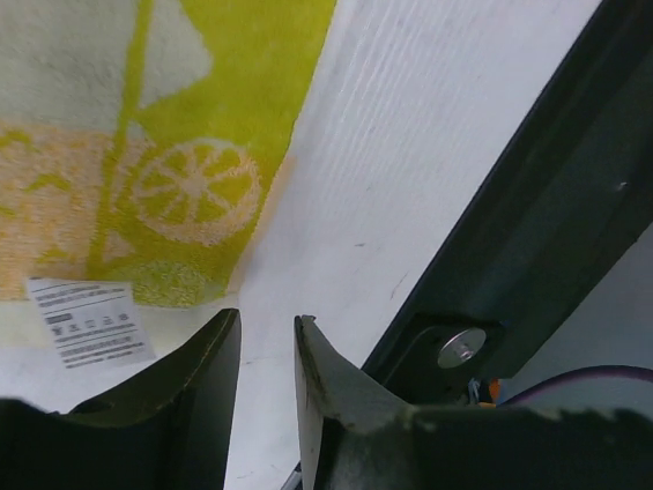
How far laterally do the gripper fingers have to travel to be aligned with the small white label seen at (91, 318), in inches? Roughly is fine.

Left 2 inches.

